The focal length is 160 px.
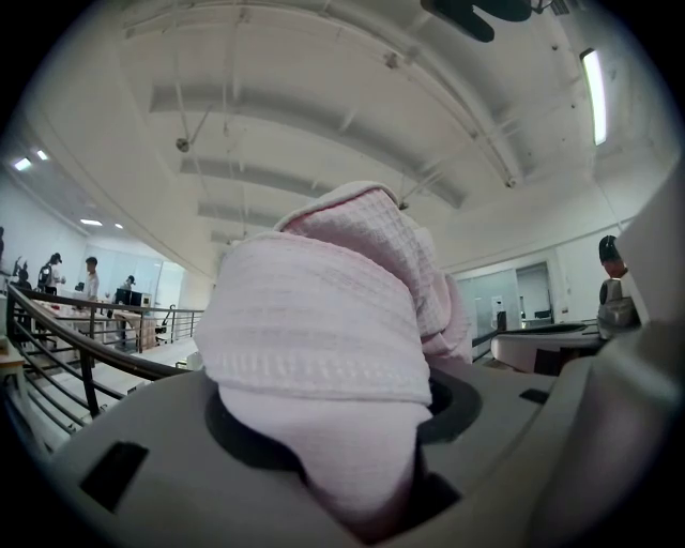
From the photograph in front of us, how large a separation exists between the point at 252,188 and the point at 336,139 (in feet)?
6.59

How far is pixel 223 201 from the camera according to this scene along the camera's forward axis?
297.3 centimetres

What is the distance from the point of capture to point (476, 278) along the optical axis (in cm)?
371.6

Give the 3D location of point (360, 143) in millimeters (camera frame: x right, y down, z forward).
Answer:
(230, -1793, 1930)

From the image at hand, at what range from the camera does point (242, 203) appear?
10.332ft

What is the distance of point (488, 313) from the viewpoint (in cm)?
328.4

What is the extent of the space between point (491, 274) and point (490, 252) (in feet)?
5.43

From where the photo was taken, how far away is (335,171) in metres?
2.62

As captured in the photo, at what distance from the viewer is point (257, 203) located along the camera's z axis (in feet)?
10.60

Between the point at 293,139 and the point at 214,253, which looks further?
the point at 214,253

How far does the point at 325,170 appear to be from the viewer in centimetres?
259.6

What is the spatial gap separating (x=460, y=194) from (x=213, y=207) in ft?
17.63

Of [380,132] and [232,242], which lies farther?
[232,242]

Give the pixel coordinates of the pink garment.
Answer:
(320, 320)

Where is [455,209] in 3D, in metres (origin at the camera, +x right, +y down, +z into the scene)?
(2.389, -1.319, 2.934)

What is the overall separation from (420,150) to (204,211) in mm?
4590

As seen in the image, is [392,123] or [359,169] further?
[359,169]

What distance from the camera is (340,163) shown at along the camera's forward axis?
2415 millimetres
